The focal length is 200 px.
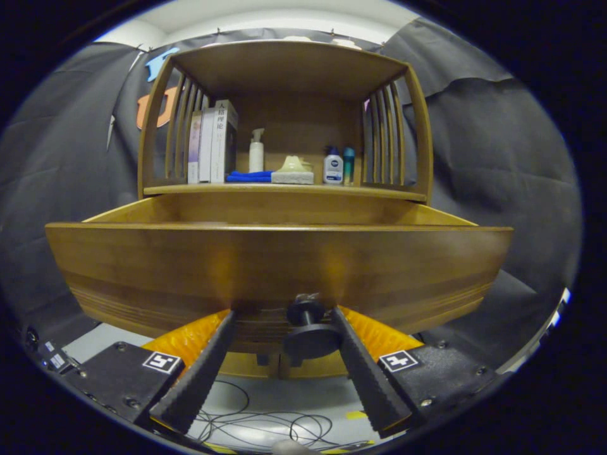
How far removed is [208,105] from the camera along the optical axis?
51.4 centimetres

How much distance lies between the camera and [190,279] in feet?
0.398

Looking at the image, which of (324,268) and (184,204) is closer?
(324,268)

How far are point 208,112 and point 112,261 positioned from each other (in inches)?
20.35

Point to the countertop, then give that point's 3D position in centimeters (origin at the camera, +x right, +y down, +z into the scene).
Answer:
(278,188), at (-3.8, -6.9, 30.9)

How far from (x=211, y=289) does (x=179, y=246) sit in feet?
0.136

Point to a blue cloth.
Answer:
(250, 177)

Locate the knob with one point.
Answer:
[310, 328]

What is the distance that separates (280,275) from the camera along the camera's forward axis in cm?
12.9

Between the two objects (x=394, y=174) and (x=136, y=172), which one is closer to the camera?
(x=394, y=174)

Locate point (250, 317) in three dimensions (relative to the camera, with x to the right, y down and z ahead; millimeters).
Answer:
(-39, 79, 137)

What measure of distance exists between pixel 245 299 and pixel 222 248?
0.047 metres

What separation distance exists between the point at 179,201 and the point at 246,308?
308 millimetres

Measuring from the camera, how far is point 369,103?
52.1cm

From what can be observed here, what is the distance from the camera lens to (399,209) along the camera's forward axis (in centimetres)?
37.7

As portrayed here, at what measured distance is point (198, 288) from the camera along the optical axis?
12.4 centimetres

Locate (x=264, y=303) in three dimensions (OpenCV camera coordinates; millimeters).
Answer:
(-27, 63, 135)

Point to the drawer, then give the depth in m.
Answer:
(278,265), 0.126 m

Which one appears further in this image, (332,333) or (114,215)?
(114,215)

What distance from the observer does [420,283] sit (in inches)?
5.97

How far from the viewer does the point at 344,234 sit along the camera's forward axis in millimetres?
125
